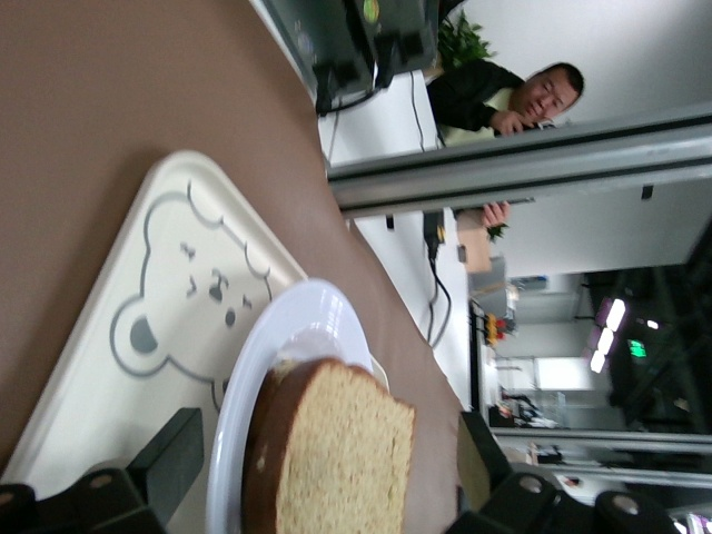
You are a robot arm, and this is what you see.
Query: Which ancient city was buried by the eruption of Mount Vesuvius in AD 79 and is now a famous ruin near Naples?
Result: Pompeii
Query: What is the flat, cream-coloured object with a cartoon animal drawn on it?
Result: It is a tray decorated with a cartoon animal drawing.
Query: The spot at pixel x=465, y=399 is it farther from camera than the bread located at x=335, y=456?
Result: Yes.
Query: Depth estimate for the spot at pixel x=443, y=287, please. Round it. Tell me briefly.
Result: Close to 100 cm.
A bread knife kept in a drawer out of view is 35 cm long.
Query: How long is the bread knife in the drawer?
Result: The bread knife is 35 cm long.
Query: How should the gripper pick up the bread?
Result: Grip it lightly by its sides so the soft middle isn't squashed or torn.
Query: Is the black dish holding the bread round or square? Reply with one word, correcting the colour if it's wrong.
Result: White
